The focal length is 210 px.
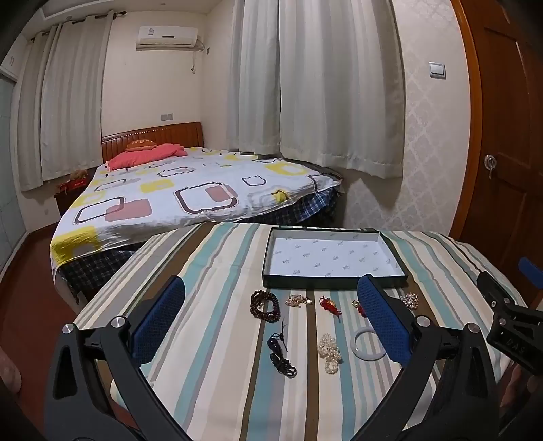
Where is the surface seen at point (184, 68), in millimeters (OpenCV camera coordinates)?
(-1192, -2045, 2119)

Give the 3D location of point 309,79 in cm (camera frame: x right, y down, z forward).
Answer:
(22.3, -82.7, 103.2)

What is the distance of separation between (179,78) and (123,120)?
93.4 cm

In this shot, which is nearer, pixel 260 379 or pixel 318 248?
pixel 260 379

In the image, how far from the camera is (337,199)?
1281 mm

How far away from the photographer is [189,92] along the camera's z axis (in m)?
2.326

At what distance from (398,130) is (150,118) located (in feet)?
8.758

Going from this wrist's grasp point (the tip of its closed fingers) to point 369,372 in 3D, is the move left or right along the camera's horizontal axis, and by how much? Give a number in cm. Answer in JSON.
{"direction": "right", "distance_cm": 14.8}

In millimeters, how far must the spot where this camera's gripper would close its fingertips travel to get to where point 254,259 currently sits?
392

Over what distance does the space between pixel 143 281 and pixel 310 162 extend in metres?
1.131

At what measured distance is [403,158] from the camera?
0.881 m

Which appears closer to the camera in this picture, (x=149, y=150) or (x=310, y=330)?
(x=310, y=330)

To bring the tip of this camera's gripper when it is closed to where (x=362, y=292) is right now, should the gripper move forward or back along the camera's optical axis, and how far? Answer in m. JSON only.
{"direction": "back", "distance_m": 0.023}

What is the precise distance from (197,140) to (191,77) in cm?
94.5

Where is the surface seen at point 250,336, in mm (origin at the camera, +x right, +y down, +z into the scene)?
(-36, 195, 307)

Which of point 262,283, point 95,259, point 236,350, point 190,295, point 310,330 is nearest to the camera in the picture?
point 236,350

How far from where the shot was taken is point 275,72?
4.095 ft

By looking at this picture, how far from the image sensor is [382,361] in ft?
0.789

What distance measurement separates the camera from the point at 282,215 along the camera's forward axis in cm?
104.6

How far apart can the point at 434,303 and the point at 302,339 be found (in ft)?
1.027

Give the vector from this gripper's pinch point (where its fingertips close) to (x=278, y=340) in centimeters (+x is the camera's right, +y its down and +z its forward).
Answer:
(1.2, 16.4, 17.2)

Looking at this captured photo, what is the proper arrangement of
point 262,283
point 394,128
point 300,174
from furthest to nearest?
point 300,174 → point 394,128 → point 262,283

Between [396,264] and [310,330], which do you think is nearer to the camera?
[310,330]

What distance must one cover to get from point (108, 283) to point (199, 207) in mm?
469

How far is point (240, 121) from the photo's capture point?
160.9cm

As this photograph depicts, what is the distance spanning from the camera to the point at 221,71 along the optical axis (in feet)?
6.389

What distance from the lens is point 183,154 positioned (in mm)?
2037
